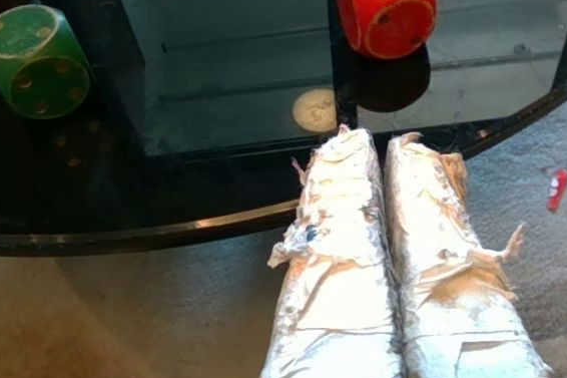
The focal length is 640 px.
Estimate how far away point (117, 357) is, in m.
0.755
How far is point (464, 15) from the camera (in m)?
0.412
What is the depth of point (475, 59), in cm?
38.9
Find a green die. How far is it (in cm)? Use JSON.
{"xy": [34, 57], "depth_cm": 34.6}
